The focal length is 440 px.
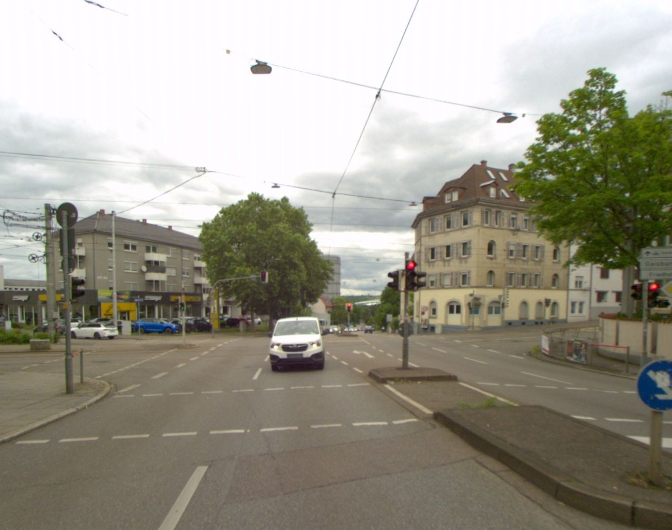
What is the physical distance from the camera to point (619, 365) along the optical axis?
19.9 meters

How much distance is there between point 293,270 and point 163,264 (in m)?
22.5

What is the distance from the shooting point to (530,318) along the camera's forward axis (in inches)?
1992

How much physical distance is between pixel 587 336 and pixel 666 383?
89.3 feet

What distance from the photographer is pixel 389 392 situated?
420 inches

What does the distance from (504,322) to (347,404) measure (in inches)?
1555

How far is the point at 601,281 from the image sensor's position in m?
57.3

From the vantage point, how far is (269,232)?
170 ft

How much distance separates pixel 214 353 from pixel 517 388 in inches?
607

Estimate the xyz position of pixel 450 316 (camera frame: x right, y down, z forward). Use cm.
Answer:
(1226, 584, 4969)

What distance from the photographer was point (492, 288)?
158 feet

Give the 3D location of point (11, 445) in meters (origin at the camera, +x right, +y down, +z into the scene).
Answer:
(-4.84, 2.64, 5.75)

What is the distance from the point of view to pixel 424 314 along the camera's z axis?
48628mm

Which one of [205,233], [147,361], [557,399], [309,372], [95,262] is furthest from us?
[95,262]

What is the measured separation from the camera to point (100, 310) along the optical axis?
53.3m

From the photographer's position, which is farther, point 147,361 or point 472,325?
point 472,325

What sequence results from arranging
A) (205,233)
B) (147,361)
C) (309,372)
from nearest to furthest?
1. (309,372)
2. (147,361)
3. (205,233)

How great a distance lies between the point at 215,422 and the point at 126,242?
5791 centimetres

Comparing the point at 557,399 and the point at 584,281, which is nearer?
the point at 557,399

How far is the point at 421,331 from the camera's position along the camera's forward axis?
2083 inches

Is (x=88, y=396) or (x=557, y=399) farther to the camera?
(x=557, y=399)

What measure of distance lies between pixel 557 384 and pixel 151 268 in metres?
57.7

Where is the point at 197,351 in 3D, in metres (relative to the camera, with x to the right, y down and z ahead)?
(-7.97, 4.93, 24.06)
